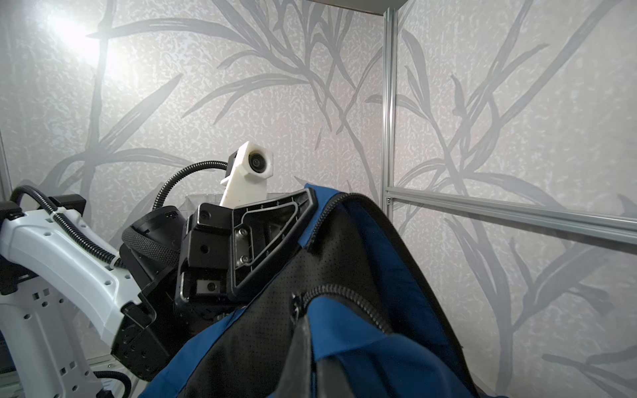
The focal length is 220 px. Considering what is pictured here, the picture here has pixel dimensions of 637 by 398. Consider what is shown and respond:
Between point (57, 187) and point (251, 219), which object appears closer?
point (251, 219)

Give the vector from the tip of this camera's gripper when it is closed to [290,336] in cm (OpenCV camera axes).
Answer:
(-0.8, 0.9, 1.1)

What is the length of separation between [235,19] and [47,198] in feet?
1.917

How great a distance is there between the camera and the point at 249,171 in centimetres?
21.6

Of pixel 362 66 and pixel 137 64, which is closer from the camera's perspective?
pixel 137 64

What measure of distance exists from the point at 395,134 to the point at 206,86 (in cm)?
60.6

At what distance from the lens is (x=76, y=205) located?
0.309 meters

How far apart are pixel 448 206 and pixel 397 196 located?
193mm

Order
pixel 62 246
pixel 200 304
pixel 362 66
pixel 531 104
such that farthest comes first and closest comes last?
pixel 362 66 > pixel 531 104 > pixel 62 246 > pixel 200 304

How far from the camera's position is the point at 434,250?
65.0 centimetres

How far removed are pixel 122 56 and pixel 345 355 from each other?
2.544ft

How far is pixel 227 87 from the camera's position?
63.1 centimetres

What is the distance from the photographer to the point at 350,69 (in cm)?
73.4

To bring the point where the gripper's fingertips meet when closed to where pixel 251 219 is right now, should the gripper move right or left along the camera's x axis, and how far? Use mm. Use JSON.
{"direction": "left", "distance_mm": 45}

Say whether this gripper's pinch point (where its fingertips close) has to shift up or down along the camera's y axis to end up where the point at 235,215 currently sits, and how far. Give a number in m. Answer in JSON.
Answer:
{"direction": "up", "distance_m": 0.039}

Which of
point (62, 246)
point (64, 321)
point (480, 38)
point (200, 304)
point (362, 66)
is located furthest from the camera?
point (362, 66)

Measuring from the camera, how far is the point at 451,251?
0.598 meters

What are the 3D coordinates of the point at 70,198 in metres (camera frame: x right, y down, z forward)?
(-0.335, -0.003, 0.312)

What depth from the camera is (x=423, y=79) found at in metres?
0.648

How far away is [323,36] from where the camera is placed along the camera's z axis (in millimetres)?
696

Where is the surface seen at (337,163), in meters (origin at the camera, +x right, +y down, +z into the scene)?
(0.091, -0.118, 0.760)

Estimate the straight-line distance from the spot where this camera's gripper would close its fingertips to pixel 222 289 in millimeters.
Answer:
94

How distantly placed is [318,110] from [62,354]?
723 mm

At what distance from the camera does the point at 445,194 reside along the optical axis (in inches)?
23.16

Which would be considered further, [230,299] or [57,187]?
[57,187]

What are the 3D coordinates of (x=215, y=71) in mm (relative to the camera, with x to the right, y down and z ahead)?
(-261, -334, 617)

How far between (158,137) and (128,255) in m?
0.473
